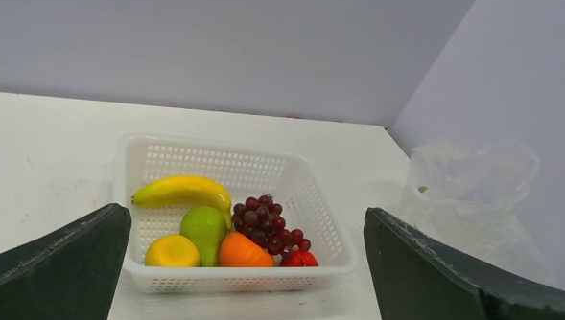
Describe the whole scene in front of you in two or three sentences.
A white plastic basket sits on a white table, holding a banana, a green pear-shaped fruit, a yellow fruit, an orange fruit, dark red grapes and a small red item. A translucent plastic bag stands to the right, and plain pale grey walls are behind the table. Your two dark gripper fingers reach in from the left and right edges.

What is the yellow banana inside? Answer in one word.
Basket

Between point (x=198, y=278) and point (x=470, y=305), what's closest to the camera?
point (x=470, y=305)

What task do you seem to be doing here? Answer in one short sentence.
I seem to be picking or sorting fruit between the basket and the plastic bag.

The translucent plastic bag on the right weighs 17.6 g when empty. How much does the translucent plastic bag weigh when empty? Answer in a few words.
17.6 g

